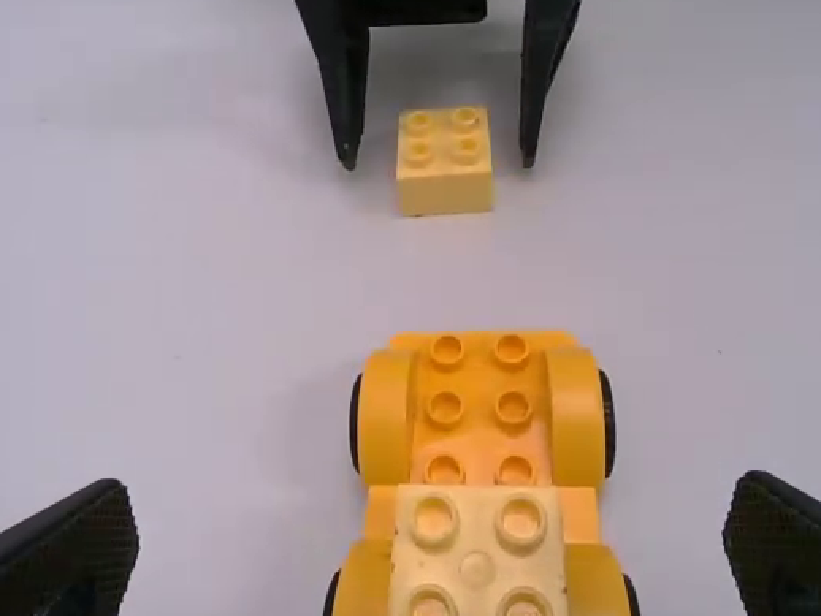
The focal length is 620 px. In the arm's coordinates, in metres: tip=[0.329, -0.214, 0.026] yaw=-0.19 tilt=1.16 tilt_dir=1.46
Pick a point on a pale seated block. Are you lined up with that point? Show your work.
Pale seated block: pixel (477, 612)
Going straight down, the gripper lands at: (451, 553)
Offset right in the picture ~ 0.004 m
Offset up in the picture ~ -0.009 m
Picture right, in the arm's axes = (cos(yaw), sin(yaw)) = (cos(-0.19), sin(-0.19)) = (0.982, -0.189)
Picture up, in the arm's axes = (-sin(yaw), cos(yaw)) = (0.189, 0.982)
Move = offset right * picture right + offset up * picture up = 0.004 * (0.982, -0.189) + (-0.009) * (0.189, 0.982) = (0.002, -0.010) m
Goal = tip + move = (0.329, -0.214) + (0.002, -0.010) = (0.331, -0.224) m
Distance to move = sqrt(0.002**2 + (-0.010)**2) = 0.010 m
Lined up (within 0.02 m)? 0.010 < 0.02, so yes
